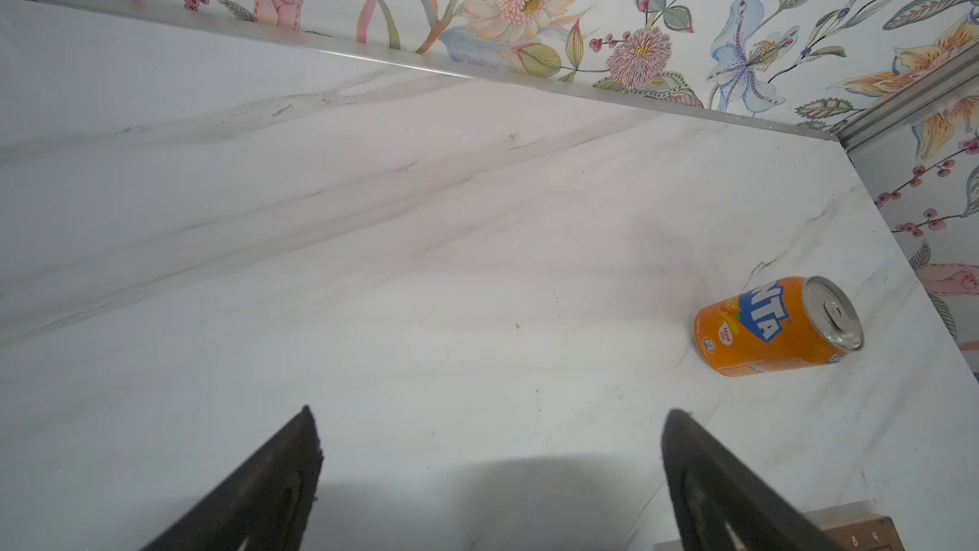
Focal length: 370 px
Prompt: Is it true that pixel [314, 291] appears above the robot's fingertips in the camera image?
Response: yes

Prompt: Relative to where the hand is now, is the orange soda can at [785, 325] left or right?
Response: right

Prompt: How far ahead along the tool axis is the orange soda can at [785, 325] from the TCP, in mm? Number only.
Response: 157

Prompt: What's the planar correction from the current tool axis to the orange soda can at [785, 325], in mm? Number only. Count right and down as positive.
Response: (231, 105)

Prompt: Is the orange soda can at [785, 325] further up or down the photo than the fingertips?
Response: up

